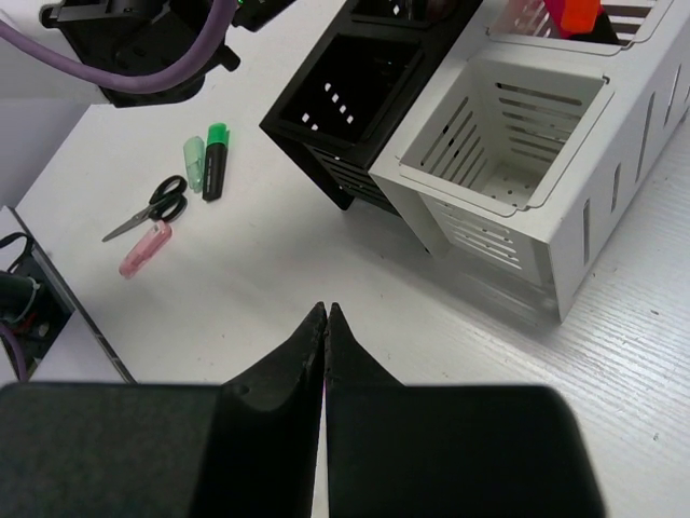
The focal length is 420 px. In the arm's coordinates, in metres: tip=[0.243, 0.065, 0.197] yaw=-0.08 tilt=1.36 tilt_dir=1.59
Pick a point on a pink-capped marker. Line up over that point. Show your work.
Pink-capped marker: at (159, 234)
Where the gripper would land: (452, 391)
Gap right in the picture ≈ -0.330 m
Gap up in the picture ≈ 0.203 m
Picture right, in the arm's axes = (cos(yaw), sin(yaw)) = (cos(-0.08), sin(-0.08)) = (0.997, -0.080)
Picture up, in the arm's axes = (-sin(yaw), cos(yaw)) = (0.080, 0.997)
Move = gap right × picture right + gap up × picture up = -0.330 × (0.997, -0.080) + 0.203 × (0.080, 0.997) = (-0.313, 0.229) m
Target = tip + move = (0.243, 0.065) + (-0.313, 0.229) = (-0.070, 0.294) m
Length of the move = √((-0.313)² + 0.229²) = 0.388 m
Already lined up (within 0.02 m)? 0.388 ≥ 0.02, so no
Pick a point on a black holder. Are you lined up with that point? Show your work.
Black holder: at (334, 118)
Where the gripper would land: (452, 391)
Gap right in the picture ≈ -0.051 m
Gap up in the picture ≈ 0.201 m
Picture right, in the arm's axes = (cos(yaw), sin(yaw)) = (cos(-0.08), sin(-0.08)) = (0.997, -0.080)
Picture up, in the arm's axes = (-sin(yaw), cos(yaw)) = (0.080, 0.997)
Move = gap right × picture right + gap up × picture up = -0.051 × (0.997, -0.080) + 0.201 × (0.080, 0.997) = (-0.035, 0.204) m
Target = tip + move = (0.243, 0.065) + (-0.035, 0.204) = (0.208, 0.269) m
Length of the move = √((-0.035)² + 0.204²) = 0.207 m
Lined up (within 0.02 m)? 0.207 ≥ 0.02, so no
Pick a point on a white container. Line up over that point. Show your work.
White container: at (519, 159)
Where the gripper would land: (452, 391)
Gap right in the picture ≈ 0.073 m
Gap up in the picture ≈ 0.149 m
Picture right, in the arm's axes = (cos(yaw), sin(yaw)) = (cos(-0.08), sin(-0.08)) = (0.997, -0.080)
Picture up, in the arm's axes = (-sin(yaw), cos(yaw)) = (0.080, 0.997)
Move = gap right × picture right + gap up × picture up = 0.073 × (0.997, -0.080) + 0.149 × (0.080, 0.997) = (0.085, 0.143) m
Target = tip + move = (0.243, 0.065) + (0.085, 0.143) = (0.328, 0.208) m
Length of the move = √(0.085² + 0.143²) = 0.166 m
Already lined up (within 0.02 m)? 0.166 ≥ 0.02, so no
